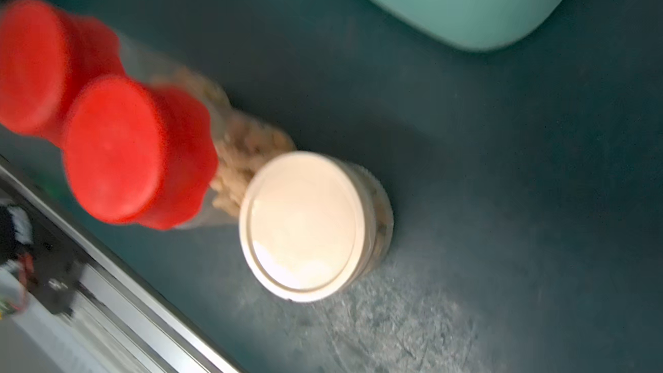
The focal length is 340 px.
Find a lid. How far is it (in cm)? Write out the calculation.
Location: (306, 242)
Edges: (264, 167), (343, 286)
Size in pixels = √((343 − 264)² + (286 − 167)²) = 143 px
Real size ≈ 7.9 cm
Distance = focal length × real size / size in pixels = 340 × 7.9 / 143 = 18.8 cm
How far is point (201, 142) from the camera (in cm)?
17.6
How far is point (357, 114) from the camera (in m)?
0.269
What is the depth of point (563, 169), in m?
0.224
